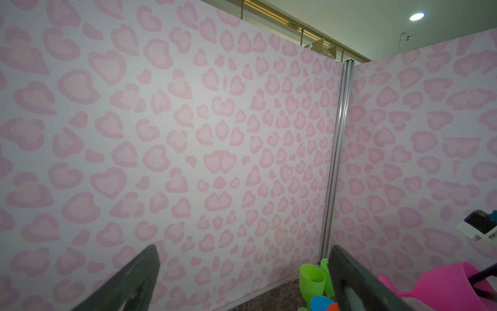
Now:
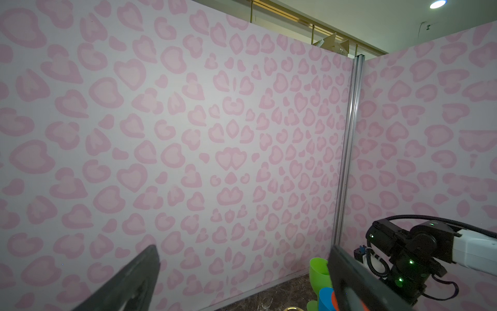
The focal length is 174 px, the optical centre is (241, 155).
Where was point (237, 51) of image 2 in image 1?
[228, 49]
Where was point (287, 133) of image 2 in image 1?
[278, 136]
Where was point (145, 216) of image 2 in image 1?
[123, 225]
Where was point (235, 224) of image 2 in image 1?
[224, 230]
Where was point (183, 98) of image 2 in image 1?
[169, 95]
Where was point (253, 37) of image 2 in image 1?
[245, 35]
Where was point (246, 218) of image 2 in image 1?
[235, 224]
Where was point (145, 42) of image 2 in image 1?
[126, 32]
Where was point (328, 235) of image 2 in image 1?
[316, 239]
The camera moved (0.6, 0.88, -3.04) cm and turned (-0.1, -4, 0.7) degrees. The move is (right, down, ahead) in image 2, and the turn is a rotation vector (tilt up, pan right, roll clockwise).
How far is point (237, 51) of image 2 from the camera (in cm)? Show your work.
In image 1: (228, 49)
Lens distortion: small, but non-square pixels can throw off triangulation
Estimated depth ≈ 59.0 cm
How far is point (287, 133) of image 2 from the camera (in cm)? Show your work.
In image 1: (278, 136)
Lens distortion: small
With the camera's turn undone = (278, 136) rotated by (0.1, 4, -0.7) degrees = (291, 135)
Disparity in x = 291 - 287 = 4 px, too small to triangulate
Estimated depth ≈ 71.9 cm
